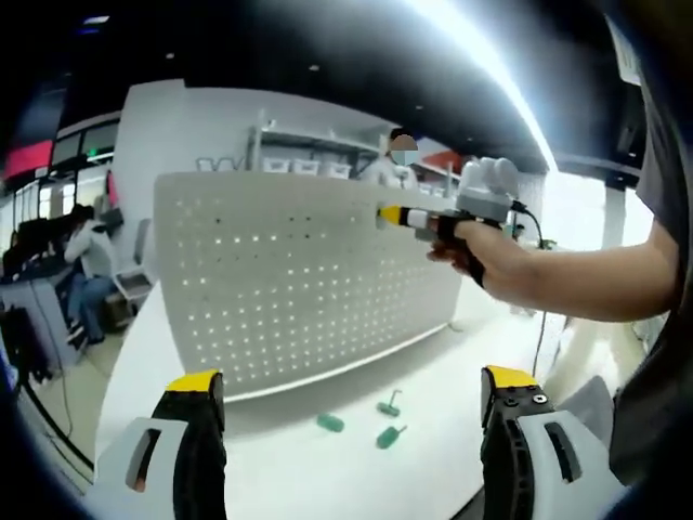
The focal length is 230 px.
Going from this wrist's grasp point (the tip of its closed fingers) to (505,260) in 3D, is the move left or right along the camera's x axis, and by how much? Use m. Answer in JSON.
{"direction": "right", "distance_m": 0.150}

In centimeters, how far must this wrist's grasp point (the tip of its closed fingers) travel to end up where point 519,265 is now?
17.1

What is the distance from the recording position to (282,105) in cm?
231.7

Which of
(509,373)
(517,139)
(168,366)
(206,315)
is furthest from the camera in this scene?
(517,139)

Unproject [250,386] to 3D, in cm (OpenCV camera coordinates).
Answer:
(-17.4, 21.3, 33.8)

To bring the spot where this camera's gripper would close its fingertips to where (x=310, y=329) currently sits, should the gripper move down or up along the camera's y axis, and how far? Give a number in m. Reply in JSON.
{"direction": "down", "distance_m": 0.060}

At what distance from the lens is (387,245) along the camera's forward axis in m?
0.427

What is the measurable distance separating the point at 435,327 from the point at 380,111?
3.350m

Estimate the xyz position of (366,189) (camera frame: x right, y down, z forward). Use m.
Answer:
(0.028, -0.127, 0.369)

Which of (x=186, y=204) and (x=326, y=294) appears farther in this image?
(x=326, y=294)

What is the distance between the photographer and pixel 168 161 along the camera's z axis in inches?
69.28

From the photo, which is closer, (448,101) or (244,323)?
(244,323)

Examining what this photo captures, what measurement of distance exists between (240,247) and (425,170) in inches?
148.94

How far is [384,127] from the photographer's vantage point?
2.697m

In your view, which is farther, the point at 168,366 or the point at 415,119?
the point at 415,119

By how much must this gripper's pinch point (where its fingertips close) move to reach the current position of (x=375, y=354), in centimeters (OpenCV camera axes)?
(6.1, 15.4, 37.2)

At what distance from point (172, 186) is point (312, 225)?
8.18 inches

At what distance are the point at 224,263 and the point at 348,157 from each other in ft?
10.096

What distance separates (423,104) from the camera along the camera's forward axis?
2546 mm

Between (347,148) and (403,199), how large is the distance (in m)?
2.630

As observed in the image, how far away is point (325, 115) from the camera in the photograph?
2.650 metres

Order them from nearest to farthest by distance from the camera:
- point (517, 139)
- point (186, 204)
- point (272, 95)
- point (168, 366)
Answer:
point (186, 204)
point (168, 366)
point (272, 95)
point (517, 139)

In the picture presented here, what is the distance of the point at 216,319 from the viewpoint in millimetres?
282

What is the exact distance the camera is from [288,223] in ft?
1.022

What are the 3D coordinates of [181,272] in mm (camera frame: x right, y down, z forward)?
(-218, 10, 241)

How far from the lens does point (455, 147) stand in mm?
3909

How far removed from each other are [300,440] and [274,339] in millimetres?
171
